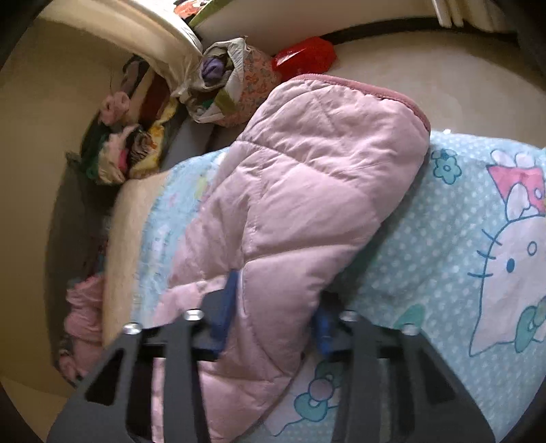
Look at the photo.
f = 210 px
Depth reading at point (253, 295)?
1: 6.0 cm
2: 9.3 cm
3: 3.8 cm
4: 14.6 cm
2
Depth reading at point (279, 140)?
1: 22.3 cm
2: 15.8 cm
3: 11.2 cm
3
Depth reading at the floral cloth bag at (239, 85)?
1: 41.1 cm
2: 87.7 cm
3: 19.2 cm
2
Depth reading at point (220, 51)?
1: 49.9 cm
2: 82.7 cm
2
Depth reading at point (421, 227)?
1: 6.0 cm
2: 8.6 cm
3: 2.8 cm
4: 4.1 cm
2
